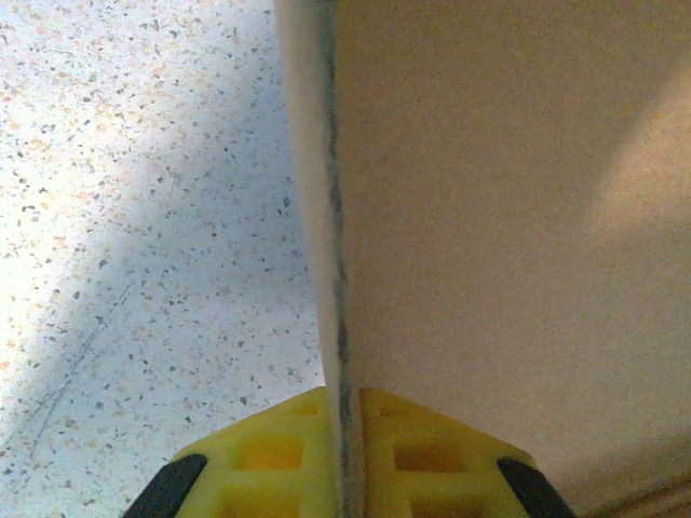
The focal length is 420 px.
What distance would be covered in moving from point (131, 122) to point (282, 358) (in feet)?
0.467

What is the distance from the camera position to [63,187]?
0.201m

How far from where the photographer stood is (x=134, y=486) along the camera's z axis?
199 mm

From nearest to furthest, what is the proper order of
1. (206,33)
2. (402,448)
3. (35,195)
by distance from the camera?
(402,448)
(35,195)
(206,33)

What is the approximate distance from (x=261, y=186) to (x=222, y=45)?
0.078m

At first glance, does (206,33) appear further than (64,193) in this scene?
Yes

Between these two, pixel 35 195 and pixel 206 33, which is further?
pixel 206 33

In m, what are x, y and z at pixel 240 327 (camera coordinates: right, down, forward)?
(-0.054, 0.035, 0.215)

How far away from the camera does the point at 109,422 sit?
198 mm

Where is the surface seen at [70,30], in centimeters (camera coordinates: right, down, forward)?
(-13.6, -11.3, 20.7)

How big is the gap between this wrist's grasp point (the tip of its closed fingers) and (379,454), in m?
0.029

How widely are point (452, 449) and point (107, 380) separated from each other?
0.617 ft

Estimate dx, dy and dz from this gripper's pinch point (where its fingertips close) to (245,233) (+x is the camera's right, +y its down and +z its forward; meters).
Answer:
(-0.053, -0.047, 0.126)

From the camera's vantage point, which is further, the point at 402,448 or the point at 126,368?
the point at 126,368

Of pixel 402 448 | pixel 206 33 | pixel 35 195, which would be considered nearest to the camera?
pixel 402 448

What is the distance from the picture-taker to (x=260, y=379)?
0.707 feet

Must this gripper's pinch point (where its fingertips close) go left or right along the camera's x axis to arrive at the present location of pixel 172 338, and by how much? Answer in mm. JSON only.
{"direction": "left", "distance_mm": 87}

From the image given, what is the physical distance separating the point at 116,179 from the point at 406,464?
198mm

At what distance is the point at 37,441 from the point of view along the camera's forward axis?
0.191 meters

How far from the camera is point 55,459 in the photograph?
19.2 centimetres

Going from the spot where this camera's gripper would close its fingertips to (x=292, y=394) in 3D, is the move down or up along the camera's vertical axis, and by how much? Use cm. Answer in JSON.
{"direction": "down", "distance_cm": 3.7}

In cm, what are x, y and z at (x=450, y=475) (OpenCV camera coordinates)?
(1.5, 3.0, 5.8)

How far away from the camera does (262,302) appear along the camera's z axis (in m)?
0.219

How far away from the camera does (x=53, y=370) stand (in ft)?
0.638

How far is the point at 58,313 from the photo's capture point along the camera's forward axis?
0.197 m

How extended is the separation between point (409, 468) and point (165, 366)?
168 millimetres
